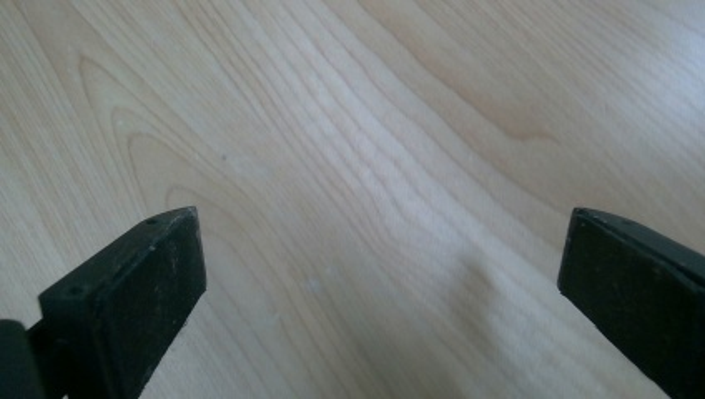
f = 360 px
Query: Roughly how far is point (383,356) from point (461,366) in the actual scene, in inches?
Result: 1.0 inches
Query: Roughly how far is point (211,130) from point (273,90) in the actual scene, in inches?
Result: 1.2 inches
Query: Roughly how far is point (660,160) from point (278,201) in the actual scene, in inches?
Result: 5.8 inches
